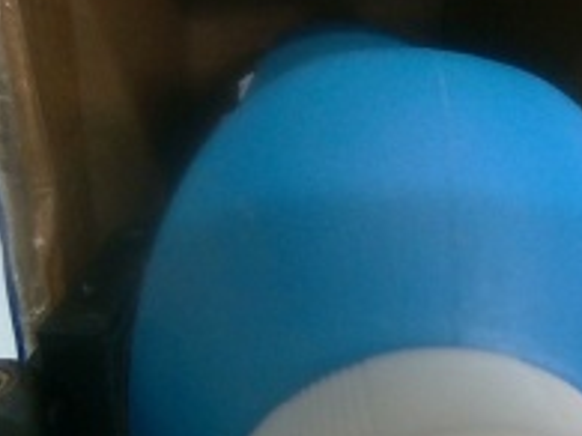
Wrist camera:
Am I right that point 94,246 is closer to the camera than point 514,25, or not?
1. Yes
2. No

1

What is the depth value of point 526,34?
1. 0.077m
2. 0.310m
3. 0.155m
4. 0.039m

3

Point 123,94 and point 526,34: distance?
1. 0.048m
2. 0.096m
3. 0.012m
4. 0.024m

2

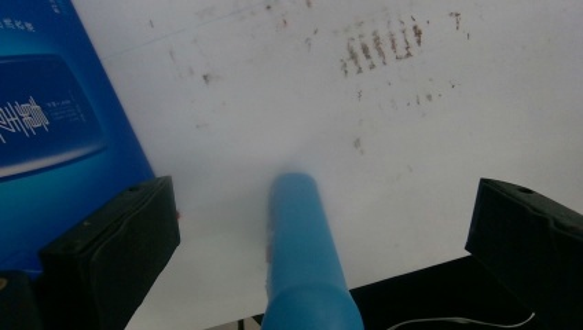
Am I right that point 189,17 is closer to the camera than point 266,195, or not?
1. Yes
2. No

1

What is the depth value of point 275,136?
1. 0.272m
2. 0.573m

1

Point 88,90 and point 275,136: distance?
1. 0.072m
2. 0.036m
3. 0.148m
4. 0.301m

3

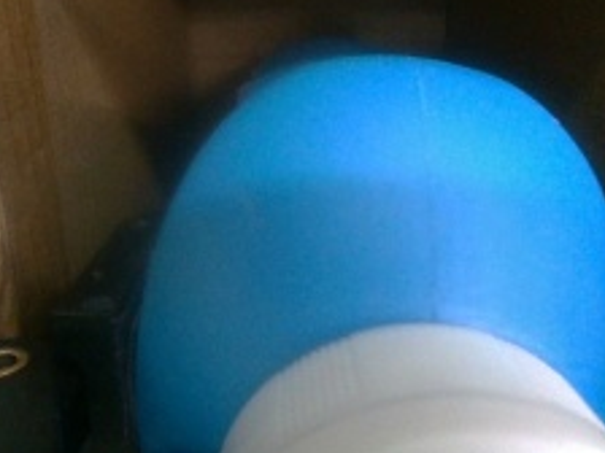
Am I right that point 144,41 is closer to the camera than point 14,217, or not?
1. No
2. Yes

1

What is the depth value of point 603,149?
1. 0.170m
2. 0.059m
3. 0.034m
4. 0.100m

4

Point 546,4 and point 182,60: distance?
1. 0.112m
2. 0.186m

1

